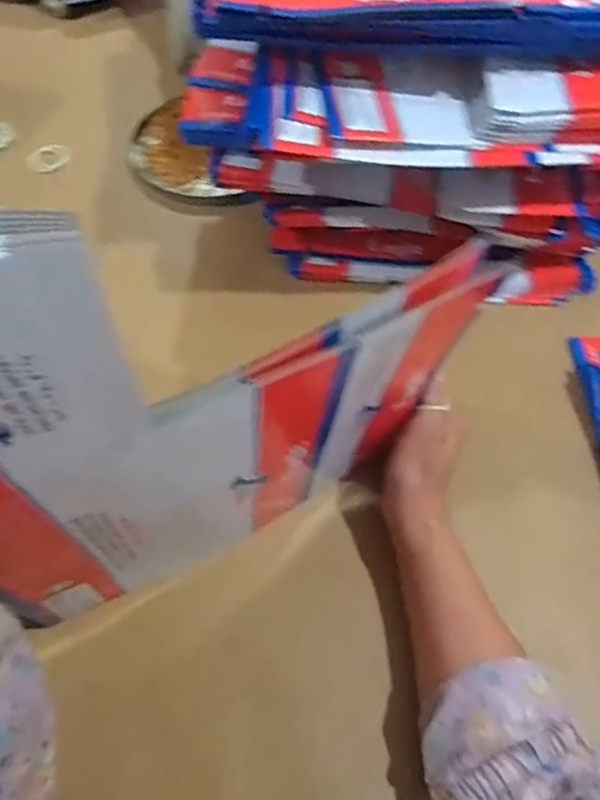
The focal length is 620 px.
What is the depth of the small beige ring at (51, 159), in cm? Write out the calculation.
Opposite edges: (29, 167), (68, 148)
True span ≈ 4.7 cm
Span in pixels = √((68 − 29)² + (167 − 148)²) = 43 px
Depth = focal length × true span / span in pixels = 620 × 4.7 / 43 = 67.8 cm
